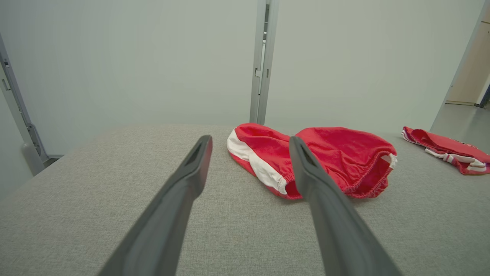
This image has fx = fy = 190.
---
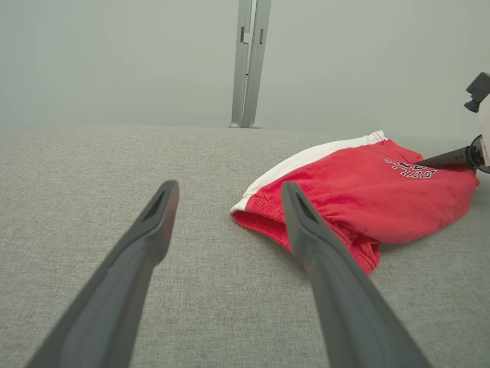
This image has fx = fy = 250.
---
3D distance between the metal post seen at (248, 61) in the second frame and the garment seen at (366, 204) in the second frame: 569 millimetres
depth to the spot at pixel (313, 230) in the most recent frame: 87 millimetres
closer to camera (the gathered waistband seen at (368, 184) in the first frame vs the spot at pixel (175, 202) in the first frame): the spot at pixel (175, 202) in the first frame
